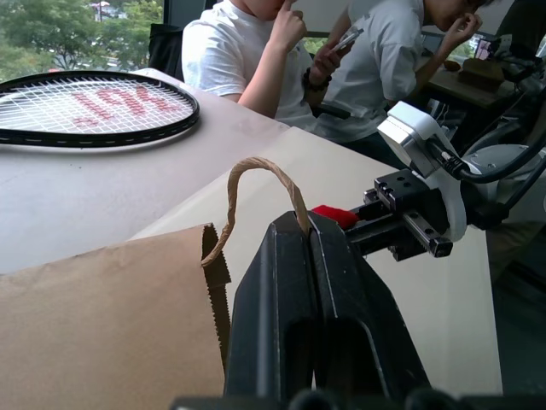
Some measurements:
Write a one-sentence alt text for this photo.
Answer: A black robotic gripper works at a table with a brown paper bag and a racket, while two people in light shirts are in the background.
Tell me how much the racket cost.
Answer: Can't tell from the photo.
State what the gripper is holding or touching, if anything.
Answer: The gripper is holding the twisted brown handle of a paper bag.
Is the point at 386,134 further back in the scene than the point at 467,299? (yes/no)
Answer: No.
Estimate the depth separation of the point at 295,128 relative to the point at 386,296.
Answer: Seen from the camera, the point at 295,128 lies further off than the point at 386,296 by about 58.6 cm.
Please tell me whether the point at 127,83 or the twine handle seen at 255,163 is farther from the camera.
Answer: Measured from the camera, the farther of the point at 127,83 and the twine handle seen at 255,163 is the point at 127,83.
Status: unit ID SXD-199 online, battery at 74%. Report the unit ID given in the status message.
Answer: The unit ID is SXD-199.
